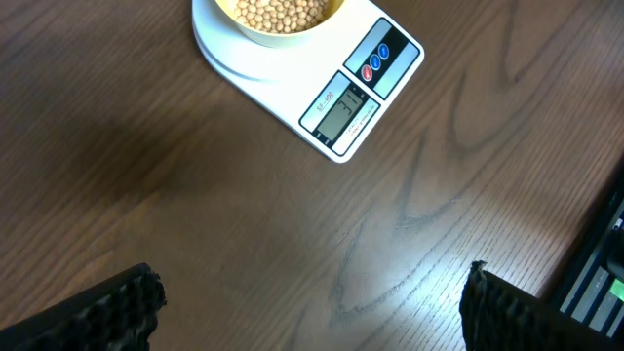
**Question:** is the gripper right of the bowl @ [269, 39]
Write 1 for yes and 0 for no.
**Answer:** 1

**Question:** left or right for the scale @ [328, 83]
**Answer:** right

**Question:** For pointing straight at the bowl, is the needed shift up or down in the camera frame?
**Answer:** up

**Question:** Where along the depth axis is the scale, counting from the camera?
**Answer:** 31 cm

